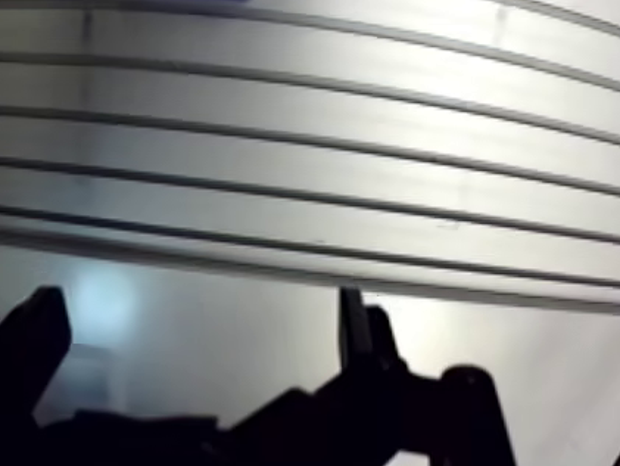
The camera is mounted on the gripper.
point (102, 139) camera depth - 467 millimeters
point (102, 139) distance from point (252, 143) - 134 millimeters
viewer distance to point (196, 157) - 477 millimeters
camera depth of point (273, 106) - 460 millimeters
point (329, 177) distance from lens - 487 millimeters
3D distance between point (196, 157) and point (329, 177) - 116 millimeters
point (267, 120) depth (from camera) - 464 millimeters
